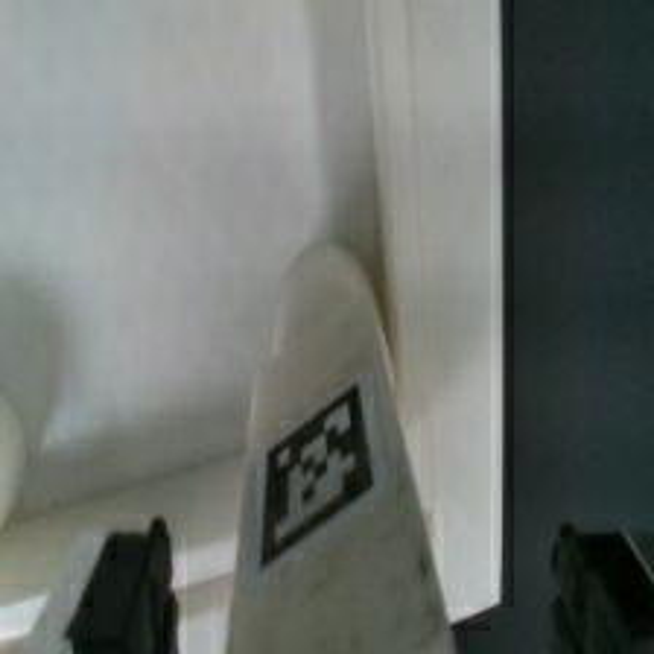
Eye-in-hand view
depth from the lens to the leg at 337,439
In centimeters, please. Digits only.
8.5
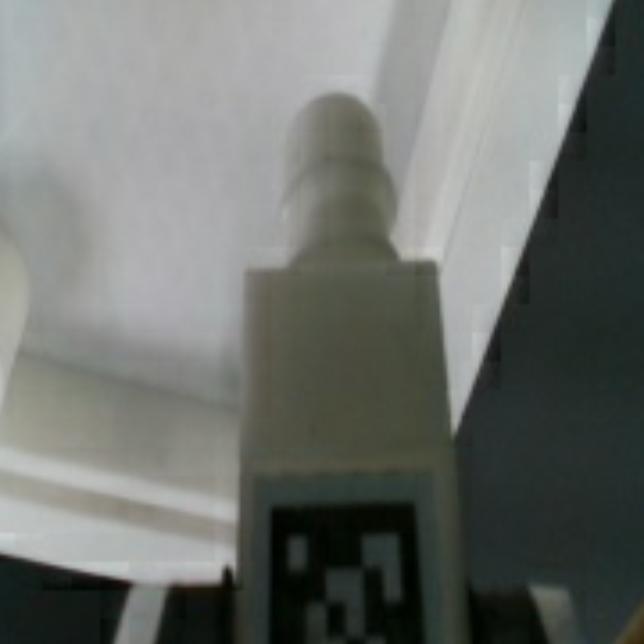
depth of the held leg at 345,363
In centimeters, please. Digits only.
8.0
